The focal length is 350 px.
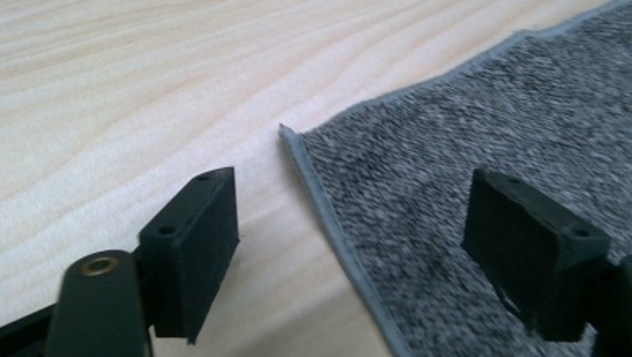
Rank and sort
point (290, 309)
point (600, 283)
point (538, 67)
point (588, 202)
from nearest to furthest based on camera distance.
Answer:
point (600, 283)
point (290, 309)
point (588, 202)
point (538, 67)

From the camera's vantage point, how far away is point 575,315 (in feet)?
0.222

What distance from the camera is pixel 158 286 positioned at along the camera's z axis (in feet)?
0.216

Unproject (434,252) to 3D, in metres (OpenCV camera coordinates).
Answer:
(0.040, 0.025, 0.118)

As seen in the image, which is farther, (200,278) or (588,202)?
(588,202)

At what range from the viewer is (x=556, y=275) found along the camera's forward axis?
0.216 feet

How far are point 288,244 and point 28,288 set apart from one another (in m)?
0.074

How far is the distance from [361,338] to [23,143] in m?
0.126

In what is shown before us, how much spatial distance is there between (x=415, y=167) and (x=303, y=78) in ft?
0.188

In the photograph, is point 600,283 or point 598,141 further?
point 598,141

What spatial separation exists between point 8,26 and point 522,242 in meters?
0.188

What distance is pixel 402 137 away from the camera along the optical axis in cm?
13.7

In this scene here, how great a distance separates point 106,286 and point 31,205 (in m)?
0.074

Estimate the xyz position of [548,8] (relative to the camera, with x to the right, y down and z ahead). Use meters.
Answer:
(0.124, -0.091, 0.184)

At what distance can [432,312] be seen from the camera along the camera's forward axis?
11.1cm

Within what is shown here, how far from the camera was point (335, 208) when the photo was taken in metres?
0.121

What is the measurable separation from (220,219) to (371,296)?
56 mm

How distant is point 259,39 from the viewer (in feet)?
0.488

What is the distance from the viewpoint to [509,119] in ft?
0.486

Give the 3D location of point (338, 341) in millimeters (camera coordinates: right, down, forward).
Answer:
(7, 48, 105)

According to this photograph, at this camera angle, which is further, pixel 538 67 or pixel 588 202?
pixel 538 67

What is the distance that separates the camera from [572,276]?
65 millimetres

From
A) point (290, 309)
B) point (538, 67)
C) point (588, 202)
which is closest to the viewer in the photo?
point (290, 309)
